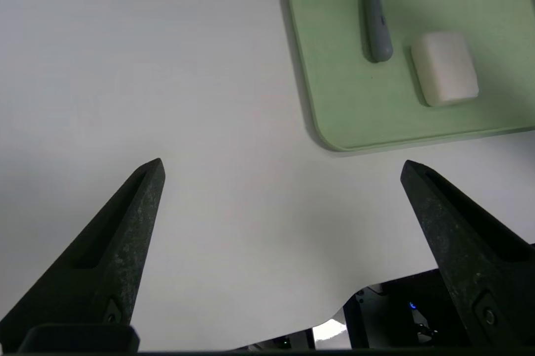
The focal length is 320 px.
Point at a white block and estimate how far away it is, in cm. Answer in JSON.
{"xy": [442, 58], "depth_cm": 36.4}
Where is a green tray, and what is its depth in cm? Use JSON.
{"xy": [373, 114], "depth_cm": 36.3}
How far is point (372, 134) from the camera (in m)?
0.36
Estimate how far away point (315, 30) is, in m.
0.37
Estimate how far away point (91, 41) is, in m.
0.31
